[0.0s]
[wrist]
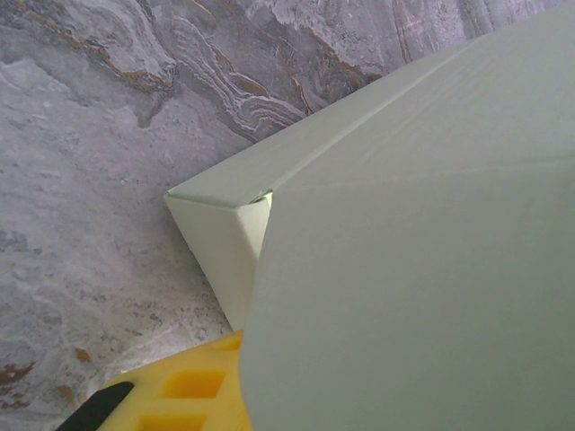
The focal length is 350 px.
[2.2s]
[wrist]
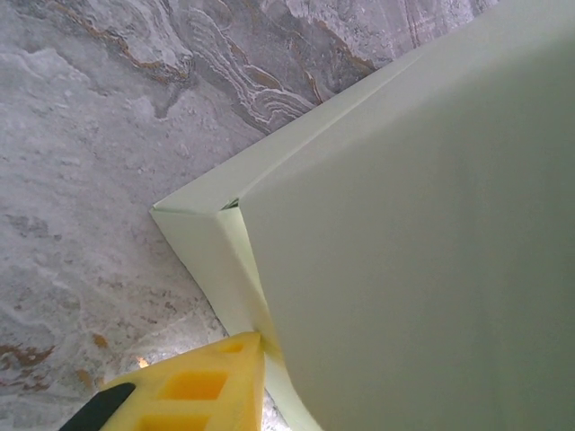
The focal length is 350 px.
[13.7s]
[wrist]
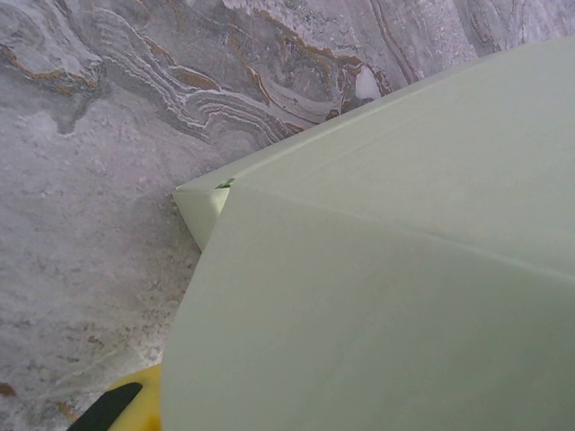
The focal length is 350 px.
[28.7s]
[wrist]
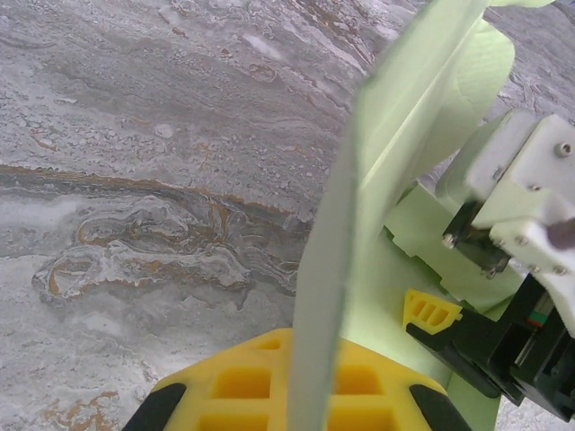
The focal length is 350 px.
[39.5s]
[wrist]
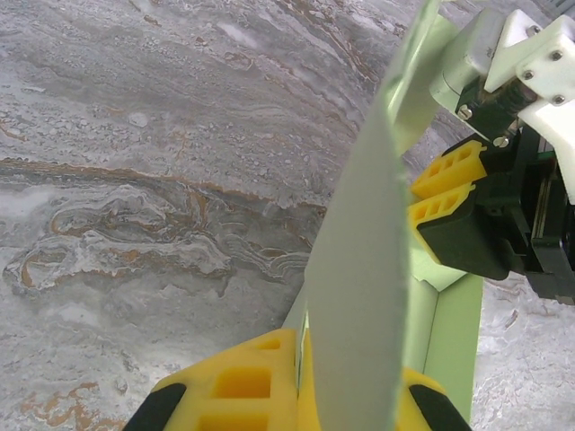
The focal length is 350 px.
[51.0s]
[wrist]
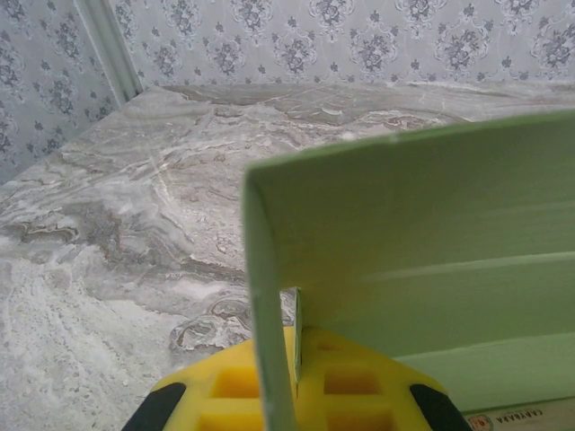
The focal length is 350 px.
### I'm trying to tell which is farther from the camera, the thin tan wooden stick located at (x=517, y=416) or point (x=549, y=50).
Point (x=549, y=50)

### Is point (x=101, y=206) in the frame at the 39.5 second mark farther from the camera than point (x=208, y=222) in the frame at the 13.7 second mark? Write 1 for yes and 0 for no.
1

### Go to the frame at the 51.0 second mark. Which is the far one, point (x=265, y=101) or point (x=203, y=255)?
Point (x=265, y=101)

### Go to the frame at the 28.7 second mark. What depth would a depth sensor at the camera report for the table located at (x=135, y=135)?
About 8.2 inches

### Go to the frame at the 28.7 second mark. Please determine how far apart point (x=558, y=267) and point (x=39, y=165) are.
About 8.9 inches

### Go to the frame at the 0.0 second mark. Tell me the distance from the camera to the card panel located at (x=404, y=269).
About 2.1 inches

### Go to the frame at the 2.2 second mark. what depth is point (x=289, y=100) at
About 5.3 inches

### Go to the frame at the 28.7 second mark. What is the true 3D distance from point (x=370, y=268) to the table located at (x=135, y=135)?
About 6.6 inches

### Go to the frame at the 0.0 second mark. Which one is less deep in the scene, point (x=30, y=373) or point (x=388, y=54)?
Point (x=30, y=373)

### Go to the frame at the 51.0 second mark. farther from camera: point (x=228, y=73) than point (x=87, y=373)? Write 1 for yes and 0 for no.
1

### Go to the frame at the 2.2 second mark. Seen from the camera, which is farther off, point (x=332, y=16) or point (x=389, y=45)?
Point (x=389, y=45)

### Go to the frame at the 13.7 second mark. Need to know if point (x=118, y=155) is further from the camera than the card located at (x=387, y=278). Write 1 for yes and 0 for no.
1

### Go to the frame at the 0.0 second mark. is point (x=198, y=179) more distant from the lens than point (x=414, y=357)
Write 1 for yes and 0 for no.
1

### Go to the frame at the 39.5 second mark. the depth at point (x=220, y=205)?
About 8.5 inches

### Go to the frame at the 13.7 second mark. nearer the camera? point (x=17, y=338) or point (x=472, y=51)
Point (x=17, y=338)

